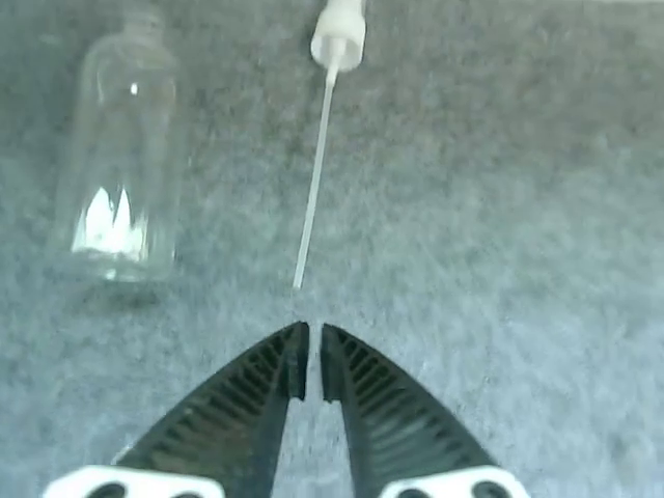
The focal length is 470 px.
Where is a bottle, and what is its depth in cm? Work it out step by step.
Location: (120, 157)
Endpoints: (70, 136), (181, 148)
Span in pixels = sqrt((181 - 70)^2 + (148 - 136)^2) = 112 px
Actual span ≈ 5.0 cm
Distance = focal length * actual span / span in pixels = 470 * 5.0 / 112 = 21.0 cm
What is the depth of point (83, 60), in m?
0.221
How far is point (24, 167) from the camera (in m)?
0.208
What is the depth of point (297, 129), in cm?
21.7
